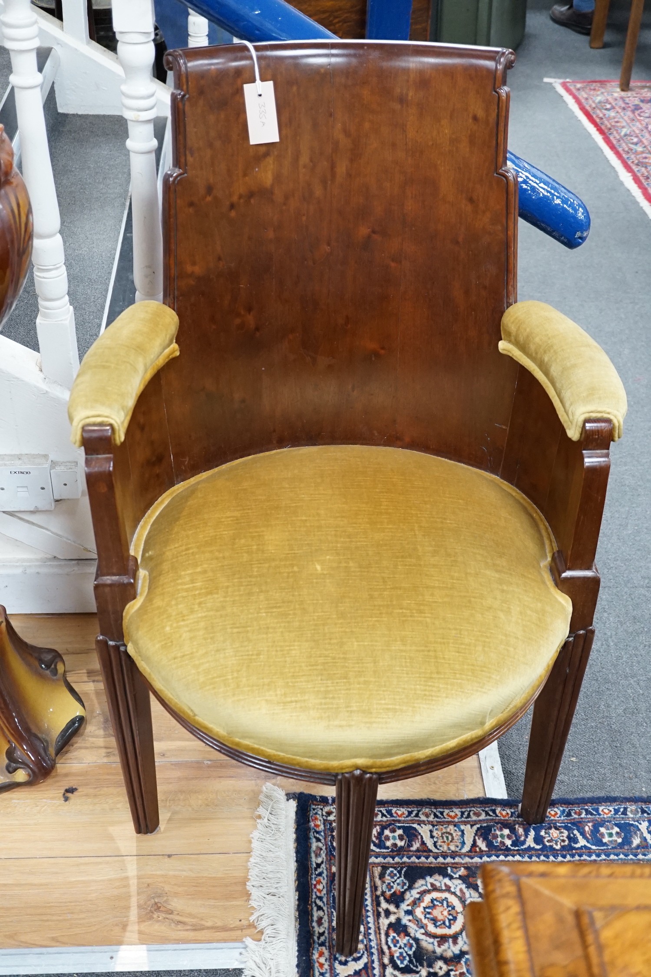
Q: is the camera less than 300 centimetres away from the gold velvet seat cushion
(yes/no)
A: Yes
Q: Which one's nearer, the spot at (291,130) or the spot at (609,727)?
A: The spot at (291,130)
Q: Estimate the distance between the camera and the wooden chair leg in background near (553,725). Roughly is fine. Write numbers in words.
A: One hundred eighty-one centimetres
